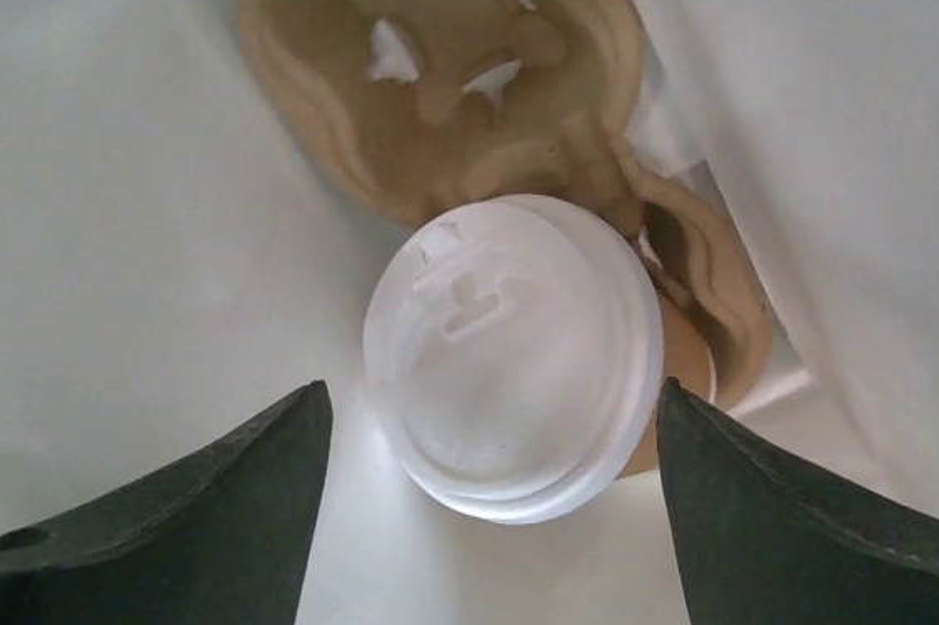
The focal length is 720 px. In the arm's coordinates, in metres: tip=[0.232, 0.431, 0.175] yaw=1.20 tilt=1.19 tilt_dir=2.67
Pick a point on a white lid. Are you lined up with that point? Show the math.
White lid: at (514, 330)
Spot straight below the gripper: (405, 469)
Offset right in the image ≈ 0.012 m
Offset up in the image ≈ 0.024 m
Image right, in the arm's axes = (cos(yaw), sin(yaw)) = (cos(1.20), sin(1.20)) = (0.362, 0.932)
Image up, in the arm's axes = (-sin(yaw), cos(yaw)) = (-0.932, 0.362)
Move = offset right × image right + offset up × image up = 0.012 × (0.362, 0.932) + 0.024 × (-0.932, 0.362) = (-0.018, 0.020) m
Goal = tip + move = (0.232, 0.431) + (-0.018, 0.020) = (0.214, 0.451) m
Length of the move = √((-0.018)² + 0.020²) = 0.027 m
Lined up (within 0.02 m)? 0.027 ≥ 0.02, so no
